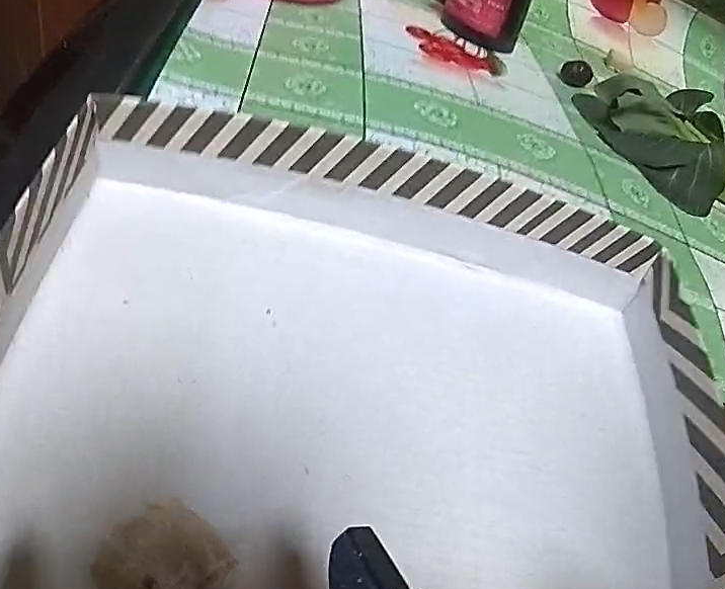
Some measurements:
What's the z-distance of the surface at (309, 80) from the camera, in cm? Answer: 30.9 centimetres
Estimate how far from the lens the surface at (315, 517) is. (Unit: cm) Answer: 15.2 centimetres
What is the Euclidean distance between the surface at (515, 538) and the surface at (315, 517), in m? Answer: 0.060 metres
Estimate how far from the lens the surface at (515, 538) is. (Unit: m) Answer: 0.166 metres
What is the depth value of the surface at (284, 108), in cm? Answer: 28.3 centimetres
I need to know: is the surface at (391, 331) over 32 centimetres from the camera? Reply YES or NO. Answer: NO
